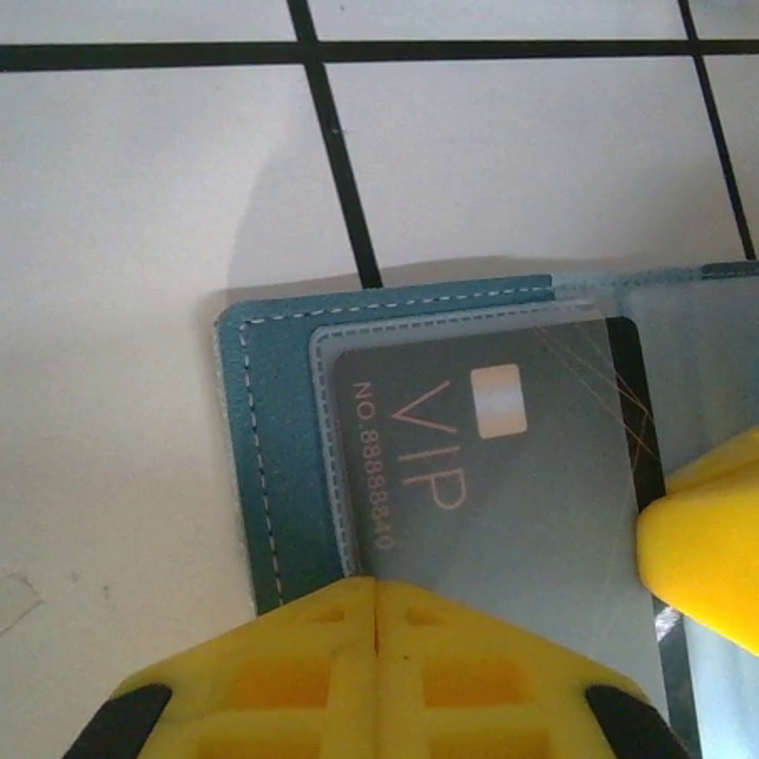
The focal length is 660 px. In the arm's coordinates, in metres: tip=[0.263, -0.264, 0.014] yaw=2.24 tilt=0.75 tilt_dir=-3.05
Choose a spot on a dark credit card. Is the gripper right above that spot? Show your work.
Dark credit card: at (495, 473)
Where the gripper would land: (345, 608)
Offset right in the image ≈ 0.022 m
Offset up in the image ≈ 0.020 m
Image right, in the arm's axes = (cos(yaw), sin(yaw)) = (cos(2.24), sin(2.24)) = (-0.620, 0.784)
Image up, in the arm's axes = (-sin(yaw), cos(yaw)) = (-0.784, -0.620)
Move = offset right × image right + offset up × image up = 0.022 × (-0.620, 0.784) + 0.020 × (-0.784, -0.620) = (-0.029, 0.005) m
Goal = tip + move = (0.263, -0.264) + (-0.029, 0.005) = (0.234, -0.259) m
Length of the move = √((-0.029)² + 0.005²) = 0.029 m
Lined up (within 0.02 m)? 0.029 ≥ 0.02, so no
